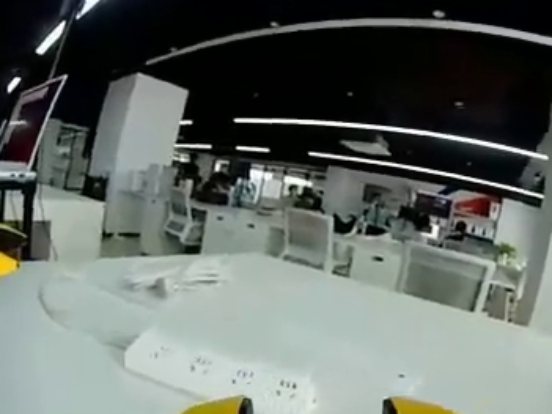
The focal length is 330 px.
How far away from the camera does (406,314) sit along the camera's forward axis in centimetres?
73.2

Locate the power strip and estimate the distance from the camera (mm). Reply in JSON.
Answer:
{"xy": [219, 373], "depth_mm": 302}

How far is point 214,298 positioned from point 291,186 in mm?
4210

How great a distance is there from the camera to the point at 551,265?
1.880 metres

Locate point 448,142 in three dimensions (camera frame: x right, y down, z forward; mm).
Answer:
(2467, -1020, 4325)

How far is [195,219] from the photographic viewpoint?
355.6cm

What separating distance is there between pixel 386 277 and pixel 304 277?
1.515 meters

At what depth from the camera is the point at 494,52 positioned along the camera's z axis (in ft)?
7.378

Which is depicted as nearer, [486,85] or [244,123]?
[486,85]

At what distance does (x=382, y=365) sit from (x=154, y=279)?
1.389ft

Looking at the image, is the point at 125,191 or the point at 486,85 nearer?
the point at 486,85

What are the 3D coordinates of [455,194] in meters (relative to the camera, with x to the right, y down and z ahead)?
(2.553, -0.250, 4.295)

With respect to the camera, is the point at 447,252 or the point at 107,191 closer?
the point at 447,252

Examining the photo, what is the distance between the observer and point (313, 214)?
99.65 inches

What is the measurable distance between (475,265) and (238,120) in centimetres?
450.3

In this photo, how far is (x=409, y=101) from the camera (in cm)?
385.7

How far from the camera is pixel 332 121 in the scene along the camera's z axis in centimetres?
459.3

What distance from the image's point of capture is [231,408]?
0.087 m
